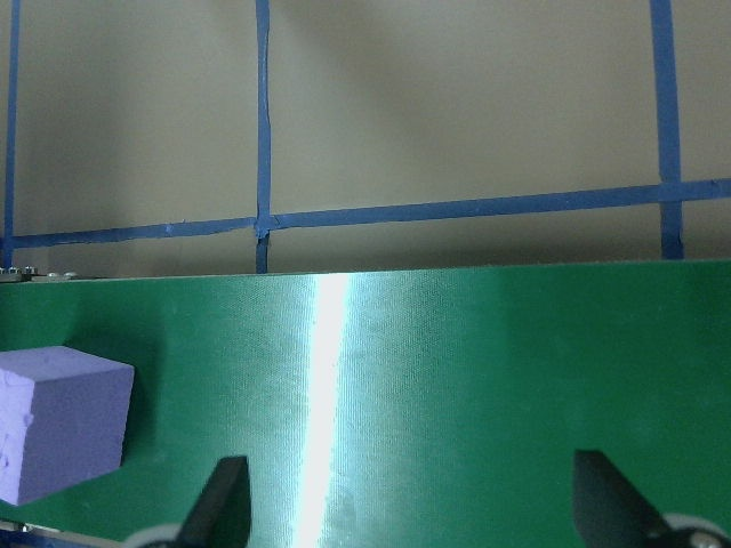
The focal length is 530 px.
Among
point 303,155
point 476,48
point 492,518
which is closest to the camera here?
point 492,518

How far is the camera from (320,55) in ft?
1.14

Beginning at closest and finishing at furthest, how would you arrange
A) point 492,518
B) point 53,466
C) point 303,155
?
1. point 492,518
2. point 53,466
3. point 303,155

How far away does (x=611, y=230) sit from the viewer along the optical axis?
0.932 ft

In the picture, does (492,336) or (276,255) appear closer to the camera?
(492,336)

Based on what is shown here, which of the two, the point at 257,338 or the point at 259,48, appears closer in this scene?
the point at 257,338

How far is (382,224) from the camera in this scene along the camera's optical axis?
32.9cm

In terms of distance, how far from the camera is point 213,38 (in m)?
0.38

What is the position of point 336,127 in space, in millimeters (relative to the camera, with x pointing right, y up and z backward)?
(-22, 95, -342)

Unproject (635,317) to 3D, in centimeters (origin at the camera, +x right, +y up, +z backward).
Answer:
(10.9, -1.8, -21.7)

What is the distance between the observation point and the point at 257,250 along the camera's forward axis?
35.9cm

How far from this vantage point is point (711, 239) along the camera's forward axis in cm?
26.8

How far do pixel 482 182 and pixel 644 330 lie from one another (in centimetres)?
12.9

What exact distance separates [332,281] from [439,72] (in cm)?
15.0

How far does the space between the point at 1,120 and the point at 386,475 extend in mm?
441

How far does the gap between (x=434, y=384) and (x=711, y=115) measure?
19.7cm

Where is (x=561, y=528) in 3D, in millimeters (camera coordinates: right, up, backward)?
(81, -108, -224)

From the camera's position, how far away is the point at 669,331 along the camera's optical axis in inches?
8.40

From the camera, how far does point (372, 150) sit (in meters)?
0.33

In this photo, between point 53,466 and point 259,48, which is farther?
point 259,48

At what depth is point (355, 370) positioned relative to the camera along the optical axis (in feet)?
0.84

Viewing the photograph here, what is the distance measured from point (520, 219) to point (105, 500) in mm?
289

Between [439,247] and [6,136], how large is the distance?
0.39 meters
